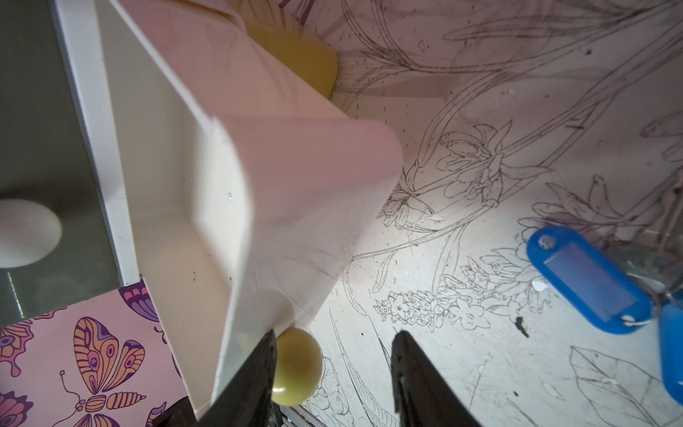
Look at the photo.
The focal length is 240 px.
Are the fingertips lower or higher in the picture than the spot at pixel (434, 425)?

higher

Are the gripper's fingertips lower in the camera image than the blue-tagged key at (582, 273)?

yes

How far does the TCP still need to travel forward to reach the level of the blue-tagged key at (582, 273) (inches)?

0.8

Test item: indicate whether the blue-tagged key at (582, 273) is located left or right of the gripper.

right

